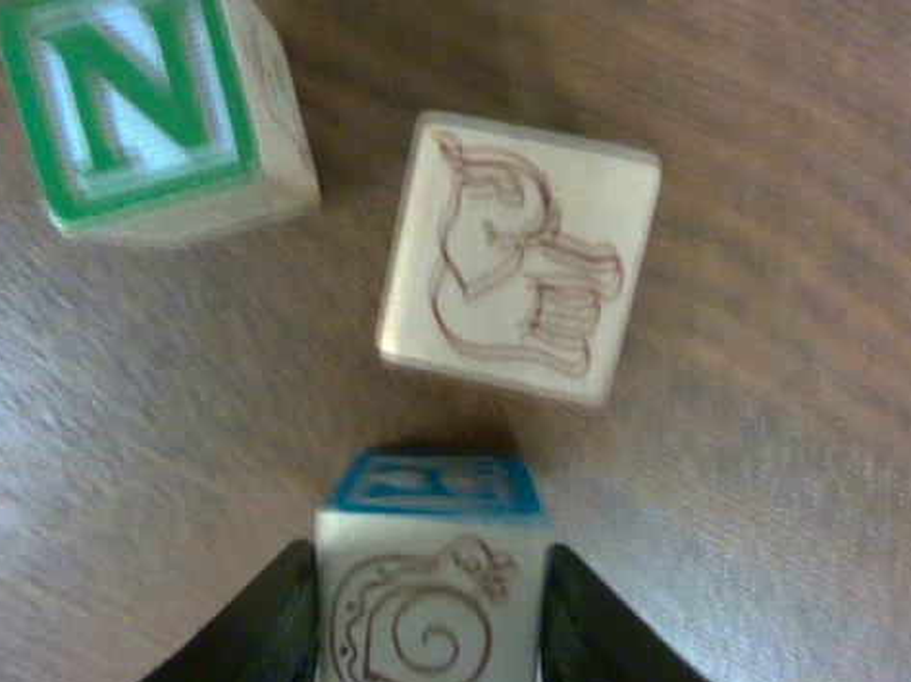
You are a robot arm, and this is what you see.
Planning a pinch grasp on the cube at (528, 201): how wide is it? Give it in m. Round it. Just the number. 0.03
